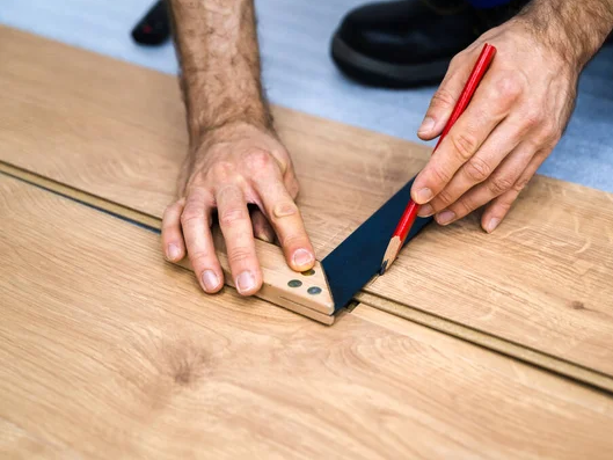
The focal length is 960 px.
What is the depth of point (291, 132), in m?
0.721
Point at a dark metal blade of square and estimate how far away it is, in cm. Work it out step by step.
Location: (366, 249)
Opposite edges: (331, 293), (414, 177)
Size in the image = √((414 − 331)² + (293 − 177)²) = 143 px
Real size ≈ 8.6 cm
Distance = focal length × real size / size in the image = 960 × 8.6 / 143 = 57.7 cm
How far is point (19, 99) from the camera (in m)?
0.747
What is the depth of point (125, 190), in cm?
65.1
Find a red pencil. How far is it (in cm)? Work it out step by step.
Location: (451, 122)
Opposite edges: (381, 272), (490, 45)
Size in the image = √((490 − 381)² + (272 − 45)²) = 252 px
Real size ≈ 14.8 cm
Distance = focal length × real size / size in the image = 960 × 14.8 / 252 = 56.4 cm
